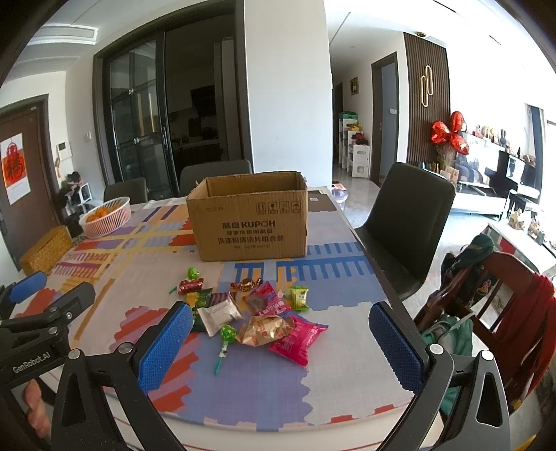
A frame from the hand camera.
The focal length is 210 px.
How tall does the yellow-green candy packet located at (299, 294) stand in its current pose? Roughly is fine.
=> It stands 19 mm high.
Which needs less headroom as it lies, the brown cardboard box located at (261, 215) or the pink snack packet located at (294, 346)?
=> It's the pink snack packet.
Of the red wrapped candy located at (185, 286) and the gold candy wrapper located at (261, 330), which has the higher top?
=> The gold candy wrapper is taller.
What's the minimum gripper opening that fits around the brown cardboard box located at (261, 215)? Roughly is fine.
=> I'd say 226 mm.
